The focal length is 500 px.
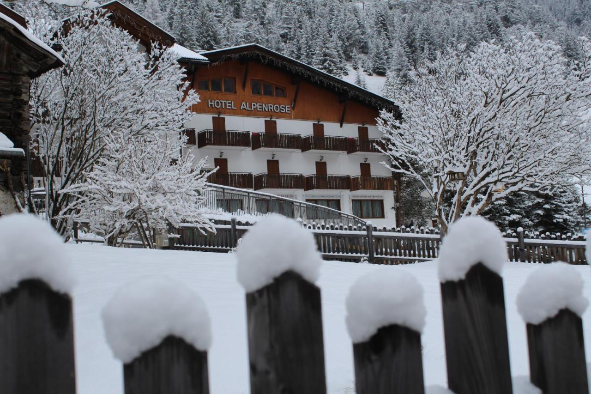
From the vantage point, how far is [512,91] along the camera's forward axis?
17906 millimetres

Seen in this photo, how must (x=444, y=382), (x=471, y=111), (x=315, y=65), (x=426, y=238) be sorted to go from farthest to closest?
1. (x=315, y=65)
2. (x=471, y=111)
3. (x=426, y=238)
4. (x=444, y=382)

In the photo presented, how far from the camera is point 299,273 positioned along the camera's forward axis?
2.81 feet

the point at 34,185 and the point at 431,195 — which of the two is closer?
the point at 431,195

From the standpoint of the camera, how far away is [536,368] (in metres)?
1.15

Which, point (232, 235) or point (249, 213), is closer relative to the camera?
point (232, 235)

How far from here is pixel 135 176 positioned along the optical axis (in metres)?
14.2

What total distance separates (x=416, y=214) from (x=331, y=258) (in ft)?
77.3

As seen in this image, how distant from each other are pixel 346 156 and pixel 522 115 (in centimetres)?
1763

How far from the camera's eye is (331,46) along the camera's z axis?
216 feet

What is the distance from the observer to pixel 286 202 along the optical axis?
24797 millimetres

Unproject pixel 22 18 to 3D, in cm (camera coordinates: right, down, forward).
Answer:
(-920, -602, 1669)

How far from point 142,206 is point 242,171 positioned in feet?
57.7

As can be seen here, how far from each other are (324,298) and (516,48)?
17.3 meters

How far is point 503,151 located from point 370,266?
11.1m

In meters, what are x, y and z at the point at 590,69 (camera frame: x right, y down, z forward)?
(10.96, -4.74, 18.42)

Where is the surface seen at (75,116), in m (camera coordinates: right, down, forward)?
(-6.88, -2.51, 15.45)

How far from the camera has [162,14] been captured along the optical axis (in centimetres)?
7638

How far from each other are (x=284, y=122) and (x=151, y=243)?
1957 centimetres

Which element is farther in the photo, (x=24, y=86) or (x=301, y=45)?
(x=301, y=45)

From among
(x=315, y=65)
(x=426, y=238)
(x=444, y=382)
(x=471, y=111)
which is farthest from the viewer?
(x=315, y=65)

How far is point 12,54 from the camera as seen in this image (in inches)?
357

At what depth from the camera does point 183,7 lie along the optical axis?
76.4m
